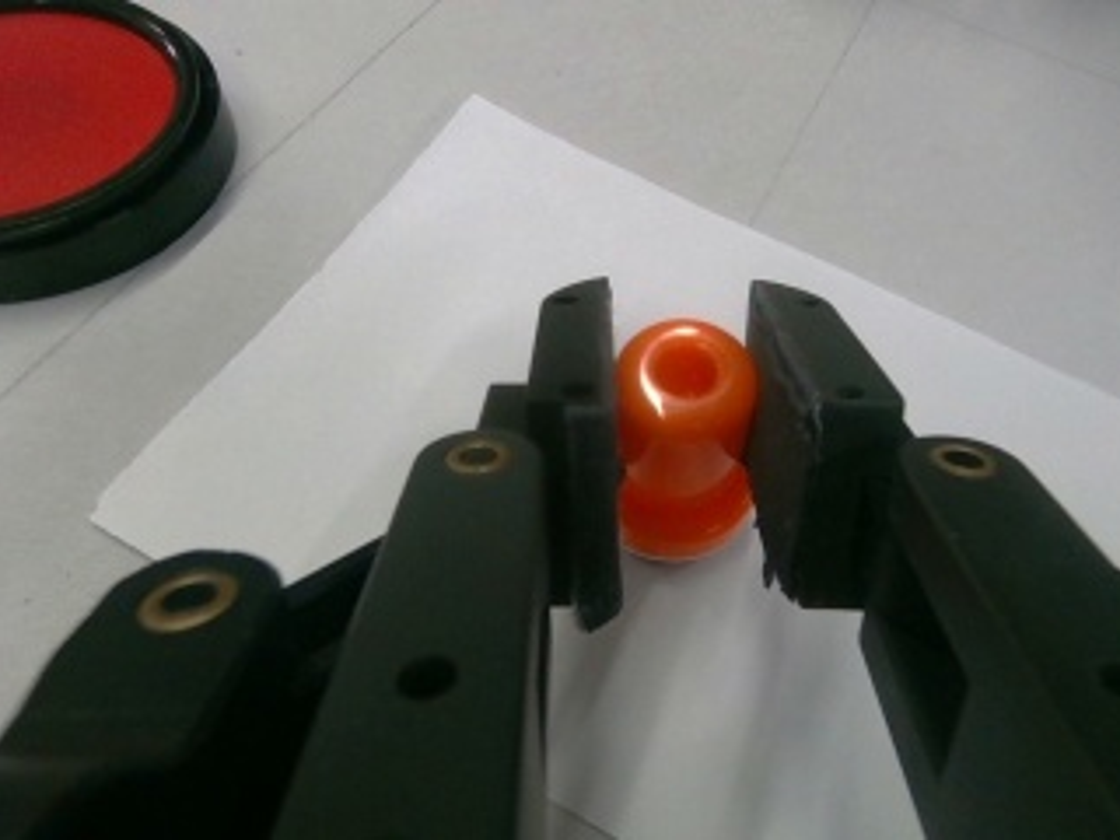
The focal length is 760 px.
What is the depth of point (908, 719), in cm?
7.4
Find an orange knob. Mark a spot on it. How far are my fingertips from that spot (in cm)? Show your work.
Where the fingertips would meet: pixel (660, 387), depth: about 10.8 cm
Orange knob: pixel (684, 369), depth: about 10.3 cm
Ahead = object depth - fingertip depth = 10.3 - 10.8 = -0.5 cm
Right of the fingertips: about 0.3 cm
Down from the fingertips: about -0.2 cm
Straight-line distance = sqrt(ahead^2 + right^2 + down^2) = sqrt((-0.5)^2 + 0.3^2 + (-0.2)^2) = 0.6 cm
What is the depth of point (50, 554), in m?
0.108
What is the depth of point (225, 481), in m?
0.115
